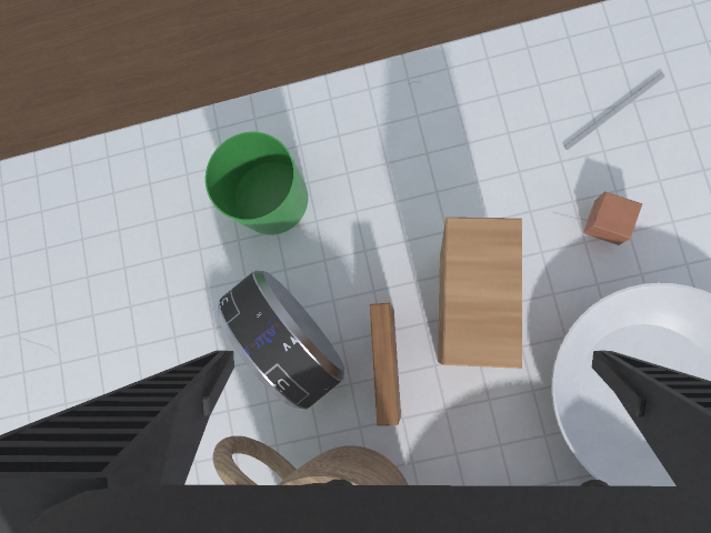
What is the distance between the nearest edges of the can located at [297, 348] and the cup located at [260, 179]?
3.0 centimeters
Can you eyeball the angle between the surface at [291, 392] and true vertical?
42 deg
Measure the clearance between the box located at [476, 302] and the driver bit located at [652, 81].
8.7 centimeters
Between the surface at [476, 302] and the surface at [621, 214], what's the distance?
14.4 centimeters
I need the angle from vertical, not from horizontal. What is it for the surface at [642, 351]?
90 deg
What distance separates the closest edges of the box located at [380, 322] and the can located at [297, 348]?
1.8 centimeters
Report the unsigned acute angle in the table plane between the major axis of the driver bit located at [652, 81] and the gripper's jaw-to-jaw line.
37 deg
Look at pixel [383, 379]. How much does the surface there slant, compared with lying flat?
0 deg
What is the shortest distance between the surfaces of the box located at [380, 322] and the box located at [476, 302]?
2.6 centimeters
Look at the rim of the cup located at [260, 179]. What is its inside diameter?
5.5 centimeters
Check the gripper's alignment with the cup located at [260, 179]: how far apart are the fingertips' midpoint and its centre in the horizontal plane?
15.0 centimeters
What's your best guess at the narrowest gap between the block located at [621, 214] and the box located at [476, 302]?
5.9 centimeters
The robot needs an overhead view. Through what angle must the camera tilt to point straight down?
11 deg
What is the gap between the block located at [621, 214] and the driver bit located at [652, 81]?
3.8 centimeters
